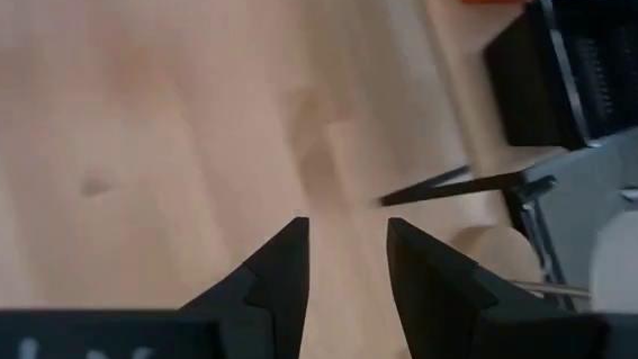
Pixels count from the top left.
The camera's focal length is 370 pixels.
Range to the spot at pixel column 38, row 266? It's roughly 27.7 cm from the lens.
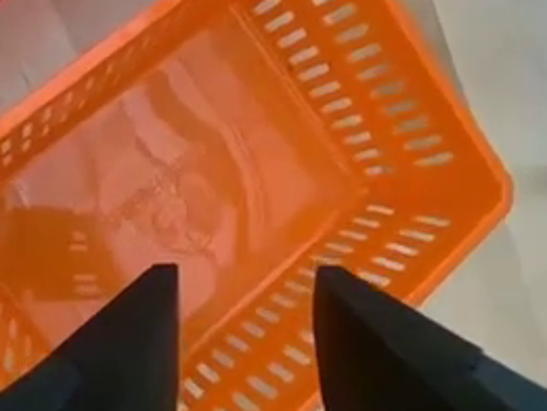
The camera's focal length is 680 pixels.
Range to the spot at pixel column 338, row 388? It's roughly 9.6 cm from the lens.
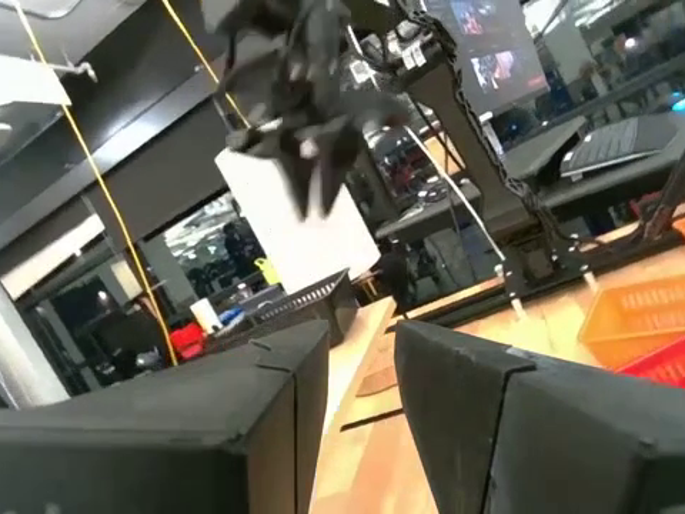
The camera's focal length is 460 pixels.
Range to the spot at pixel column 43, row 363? It's roughly 368.7 cm from the lens.
